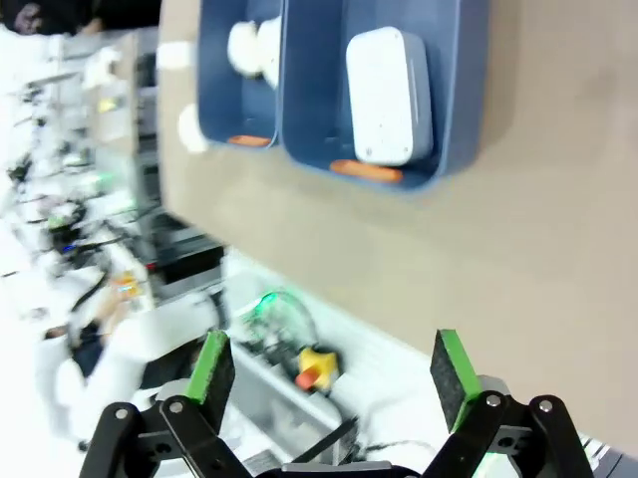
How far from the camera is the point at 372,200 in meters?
0.447

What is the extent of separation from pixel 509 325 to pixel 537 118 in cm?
21.8

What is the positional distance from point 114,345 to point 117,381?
0.292 ft

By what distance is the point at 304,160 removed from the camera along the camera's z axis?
1.279 ft

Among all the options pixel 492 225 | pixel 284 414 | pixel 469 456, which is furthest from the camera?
pixel 284 414

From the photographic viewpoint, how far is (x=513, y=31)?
0.264 metres

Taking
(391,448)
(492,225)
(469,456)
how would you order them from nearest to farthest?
(469,456)
(492,225)
(391,448)

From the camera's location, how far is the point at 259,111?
550mm

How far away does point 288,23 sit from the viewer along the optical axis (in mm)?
338

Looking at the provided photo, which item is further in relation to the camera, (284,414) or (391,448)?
(284,414)

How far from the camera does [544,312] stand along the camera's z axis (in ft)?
1.042

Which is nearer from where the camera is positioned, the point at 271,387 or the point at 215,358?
the point at 215,358

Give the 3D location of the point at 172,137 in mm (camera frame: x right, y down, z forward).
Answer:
(-364, -268, 820)

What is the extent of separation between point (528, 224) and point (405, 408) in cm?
53.8

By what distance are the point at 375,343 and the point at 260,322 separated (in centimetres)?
37.5

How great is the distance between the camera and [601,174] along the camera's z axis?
248mm

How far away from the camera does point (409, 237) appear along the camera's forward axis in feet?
1.382

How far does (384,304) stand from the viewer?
47.8 cm

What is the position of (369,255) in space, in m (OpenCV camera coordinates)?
(0.066, 0.013, 0.474)

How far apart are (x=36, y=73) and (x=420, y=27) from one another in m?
4.416

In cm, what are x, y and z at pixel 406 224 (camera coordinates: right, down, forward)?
(10.3, -2.5, 41.9)

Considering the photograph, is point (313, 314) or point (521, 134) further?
point (313, 314)

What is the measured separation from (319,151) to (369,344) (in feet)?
1.507
